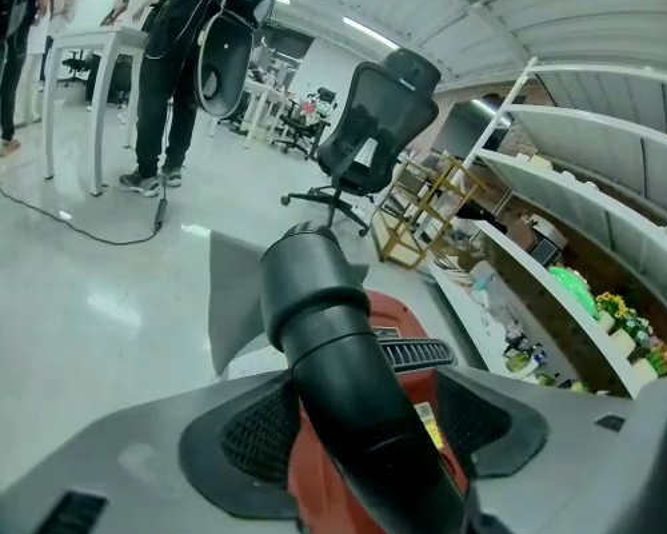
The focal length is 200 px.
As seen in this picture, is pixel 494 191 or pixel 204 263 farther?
pixel 494 191

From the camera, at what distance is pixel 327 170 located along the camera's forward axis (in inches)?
44.62

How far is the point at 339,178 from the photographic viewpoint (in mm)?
1123

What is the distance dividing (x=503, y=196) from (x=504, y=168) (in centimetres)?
59.4

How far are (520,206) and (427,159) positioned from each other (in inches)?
58.31

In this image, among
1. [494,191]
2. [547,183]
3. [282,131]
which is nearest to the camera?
[547,183]

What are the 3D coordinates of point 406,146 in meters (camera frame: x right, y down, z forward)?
(0.420, -0.744, 1.074)

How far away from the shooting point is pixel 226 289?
0.997 feet

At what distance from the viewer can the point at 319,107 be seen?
2.582 m

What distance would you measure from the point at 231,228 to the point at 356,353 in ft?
3.350

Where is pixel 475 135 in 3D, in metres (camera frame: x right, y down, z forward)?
(1.347, -1.333, 1.490)

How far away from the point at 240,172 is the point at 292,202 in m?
0.545

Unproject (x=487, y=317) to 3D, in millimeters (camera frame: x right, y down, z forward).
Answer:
(804, 267, 859)

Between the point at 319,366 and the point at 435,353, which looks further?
the point at 435,353

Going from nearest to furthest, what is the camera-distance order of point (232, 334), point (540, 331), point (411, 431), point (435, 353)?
point (411, 431), point (435, 353), point (232, 334), point (540, 331)

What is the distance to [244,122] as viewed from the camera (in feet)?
8.931

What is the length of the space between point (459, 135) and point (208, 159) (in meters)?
2.473

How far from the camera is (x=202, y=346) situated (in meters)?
0.502

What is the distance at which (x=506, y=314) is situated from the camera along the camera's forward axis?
959 millimetres

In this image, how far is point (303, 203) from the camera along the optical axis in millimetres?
1544

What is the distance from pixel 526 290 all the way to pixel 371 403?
5.434 feet

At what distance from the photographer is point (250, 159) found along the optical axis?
190.1 cm

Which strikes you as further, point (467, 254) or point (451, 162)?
point (467, 254)
